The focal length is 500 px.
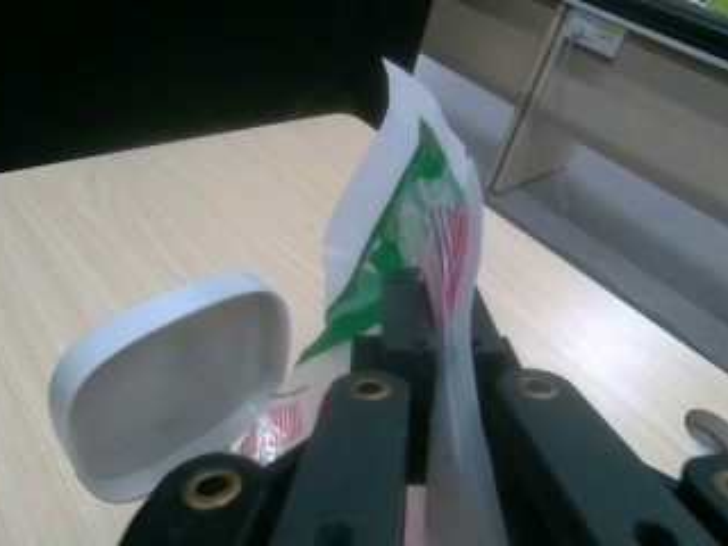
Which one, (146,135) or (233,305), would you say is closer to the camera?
(233,305)

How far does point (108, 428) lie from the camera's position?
14.0cm

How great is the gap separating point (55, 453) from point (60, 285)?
0.438ft

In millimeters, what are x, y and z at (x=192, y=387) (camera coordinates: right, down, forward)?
(-56, 37, 162)

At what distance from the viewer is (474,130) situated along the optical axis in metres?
2.205

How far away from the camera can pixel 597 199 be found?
2080 millimetres

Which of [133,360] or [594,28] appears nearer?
[133,360]

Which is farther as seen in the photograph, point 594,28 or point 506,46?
point 506,46

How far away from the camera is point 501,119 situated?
227.6 cm

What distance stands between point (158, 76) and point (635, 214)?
6.265ft

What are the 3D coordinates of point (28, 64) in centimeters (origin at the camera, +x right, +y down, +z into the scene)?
(-50.8, -31.6, 75.8)

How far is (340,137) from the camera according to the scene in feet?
2.008

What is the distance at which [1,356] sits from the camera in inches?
12.26

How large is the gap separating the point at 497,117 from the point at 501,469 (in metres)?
2.438

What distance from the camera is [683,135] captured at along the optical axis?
1419 millimetres

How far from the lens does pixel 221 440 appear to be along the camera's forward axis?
7.30 inches

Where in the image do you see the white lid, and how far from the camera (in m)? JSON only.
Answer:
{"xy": [176, 387], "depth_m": 0.154}

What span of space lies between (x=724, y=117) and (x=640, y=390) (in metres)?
1.314
